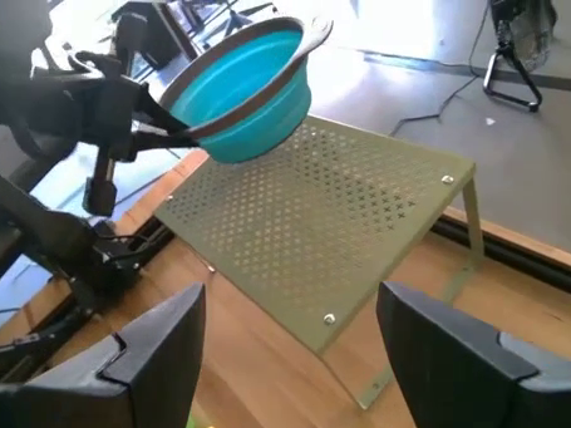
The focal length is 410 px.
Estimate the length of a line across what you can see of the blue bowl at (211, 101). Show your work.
Physical size ≈ 17.5 cm
Edges: (195, 140), (325, 21)
Size in pixels = sqrt((325 - 195)^2 + (140 - 21)^2) = 176 px
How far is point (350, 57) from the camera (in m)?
2.521
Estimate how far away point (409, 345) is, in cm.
8.7
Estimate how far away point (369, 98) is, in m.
2.188
